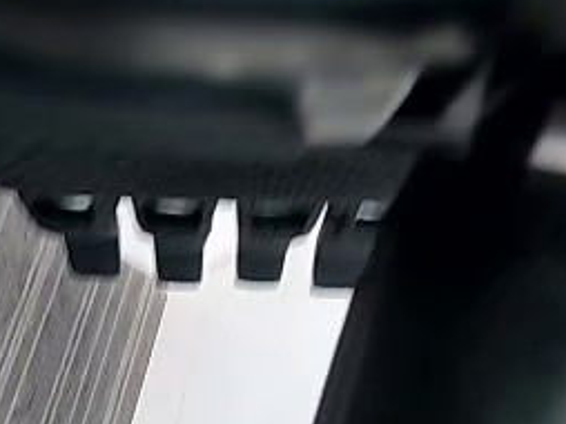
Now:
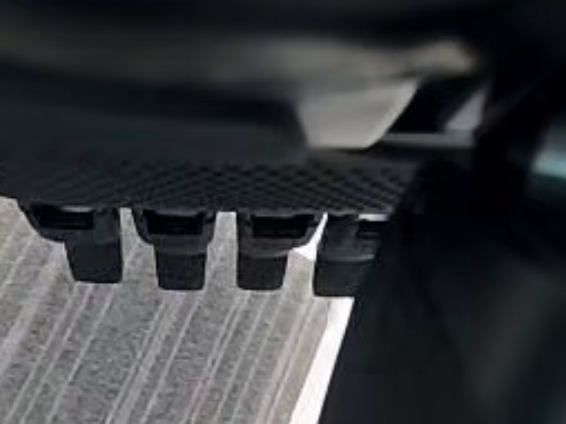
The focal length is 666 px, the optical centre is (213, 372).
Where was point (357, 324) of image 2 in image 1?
on the gripper
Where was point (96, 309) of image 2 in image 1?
out of view
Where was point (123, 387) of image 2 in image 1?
out of view
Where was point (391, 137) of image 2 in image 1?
on the gripper
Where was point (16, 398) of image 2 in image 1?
out of view
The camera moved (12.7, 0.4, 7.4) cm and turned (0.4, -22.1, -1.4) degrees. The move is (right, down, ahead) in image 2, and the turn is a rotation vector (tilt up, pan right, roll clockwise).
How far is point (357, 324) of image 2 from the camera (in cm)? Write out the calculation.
In image 1: it moves with the camera, so can't triangulate
Depth by eye ≈ 6.9 cm
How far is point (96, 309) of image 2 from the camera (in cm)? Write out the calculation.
In image 1: out of view, so can't triangulate
Depth by eye ≈ 63.3 cm
